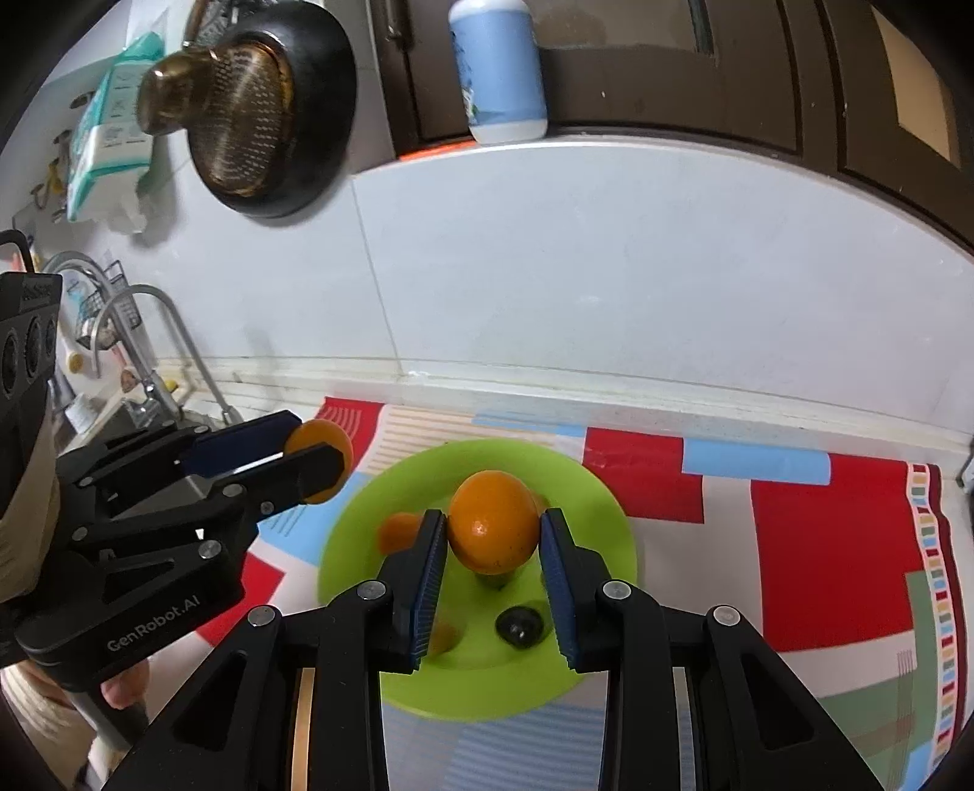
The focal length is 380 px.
Measure the width of the orange at column 492, row 528 from the image. (Unit: cm) Tell me briefly.
2.8 cm
I want the one farther from the camera, the green plate or the orange at column 492, row 528. Answer in a sentence.
The green plate is farther.
What depth does the camera see the dark round fruit at column 518, row 624 at? (Unit: cm) Tell me briefly.
Approximately 18.8 cm.
